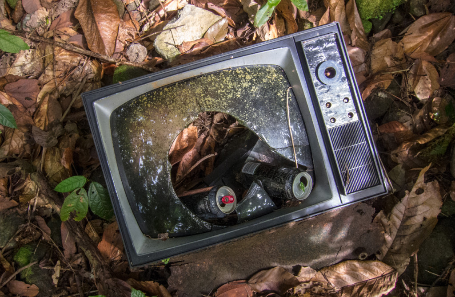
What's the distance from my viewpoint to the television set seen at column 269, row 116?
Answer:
~72.0 centimetres
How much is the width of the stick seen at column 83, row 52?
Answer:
~1.2 centimetres
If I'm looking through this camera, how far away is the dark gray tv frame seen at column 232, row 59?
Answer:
~70.3 centimetres
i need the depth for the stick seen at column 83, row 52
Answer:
~91.7 centimetres
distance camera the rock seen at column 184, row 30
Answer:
~92.6 centimetres
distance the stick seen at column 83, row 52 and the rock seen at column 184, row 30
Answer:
~23.2 centimetres
